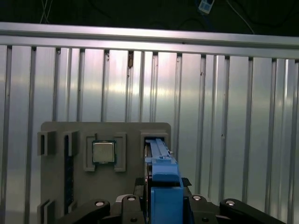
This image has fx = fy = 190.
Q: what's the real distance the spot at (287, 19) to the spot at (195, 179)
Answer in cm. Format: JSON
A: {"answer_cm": 134.7}
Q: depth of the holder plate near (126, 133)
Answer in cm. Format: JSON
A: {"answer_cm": 29.3}
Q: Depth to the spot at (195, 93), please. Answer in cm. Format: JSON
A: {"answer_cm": 30.6}
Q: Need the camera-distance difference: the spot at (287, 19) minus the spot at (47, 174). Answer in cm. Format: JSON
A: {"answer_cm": 85.0}
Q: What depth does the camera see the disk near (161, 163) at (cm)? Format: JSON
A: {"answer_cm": 13.4}
